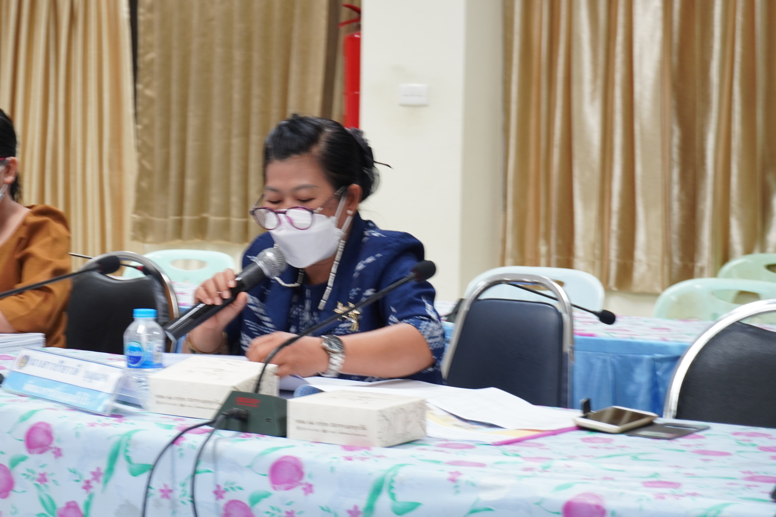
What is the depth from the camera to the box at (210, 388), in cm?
261.8
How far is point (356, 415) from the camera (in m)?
2.534
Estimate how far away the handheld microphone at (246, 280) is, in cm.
283.0
